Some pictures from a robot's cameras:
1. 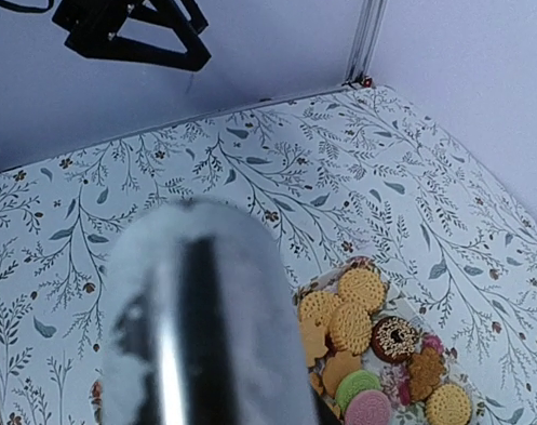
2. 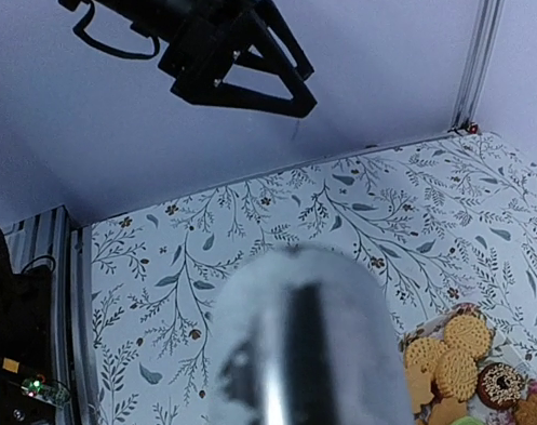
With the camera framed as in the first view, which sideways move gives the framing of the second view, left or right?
Left.

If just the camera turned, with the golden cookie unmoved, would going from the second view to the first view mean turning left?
No.

